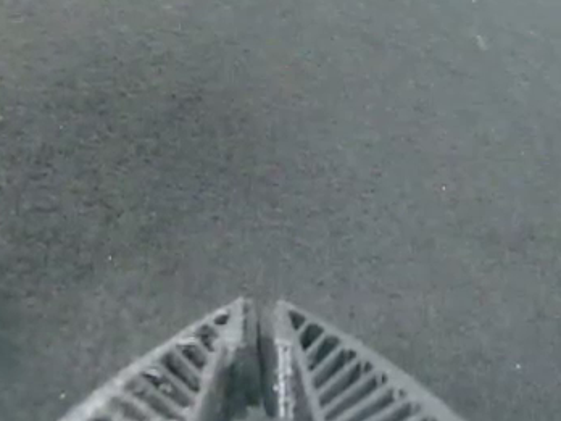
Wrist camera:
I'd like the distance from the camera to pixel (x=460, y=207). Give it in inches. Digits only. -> 9.1
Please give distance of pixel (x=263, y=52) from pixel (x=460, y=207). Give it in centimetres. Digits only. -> 8.7
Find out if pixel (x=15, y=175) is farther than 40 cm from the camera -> no
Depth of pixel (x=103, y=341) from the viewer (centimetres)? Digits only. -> 19.1
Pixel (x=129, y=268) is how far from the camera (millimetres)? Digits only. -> 203
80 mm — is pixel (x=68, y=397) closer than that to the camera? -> no
